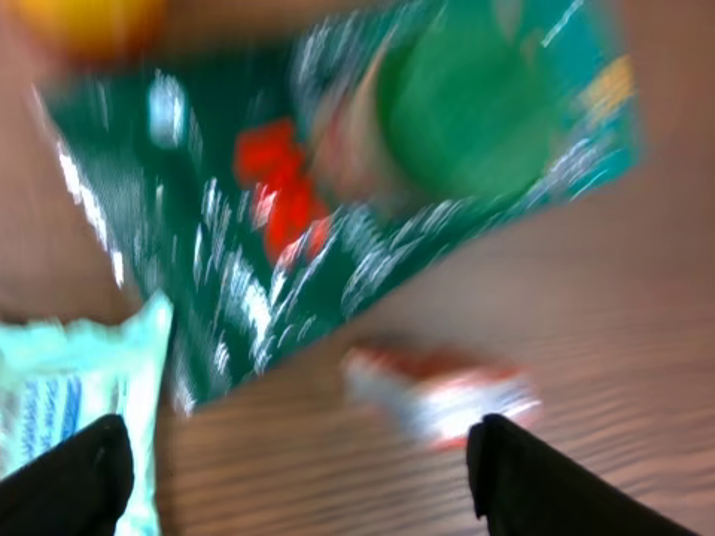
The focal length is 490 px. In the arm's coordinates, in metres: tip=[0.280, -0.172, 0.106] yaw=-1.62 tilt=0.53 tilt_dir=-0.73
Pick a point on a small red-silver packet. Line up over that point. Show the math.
Small red-silver packet: pixel (435, 389)
Going straight down, the gripper lands at: (213, 340)
Error right in the picture ≈ 0.078 m
Error up in the picture ≈ -0.016 m
Picture right, in the arm's axes = (cos(yaw), sin(yaw)) = (cos(-1.62), sin(-1.62)) = (-0.049, -0.999)
Picture up, in the arm's axes = (-sin(yaw), cos(yaw)) = (0.999, -0.049)
Move = error right × picture right + error up × picture up = 0.078 × (-0.049, -0.999) + (-0.016) × (0.999, -0.049) = (-0.020, -0.077) m
New position = tip + move = (0.280, -0.172) + (-0.020, -0.077) = (0.260, -0.249) m
Length of the move = √((-0.020)² + (-0.077)²) = 0.080 m
Lined up already (within 0.02 m)? 0.080 ≥ 0.02, so no
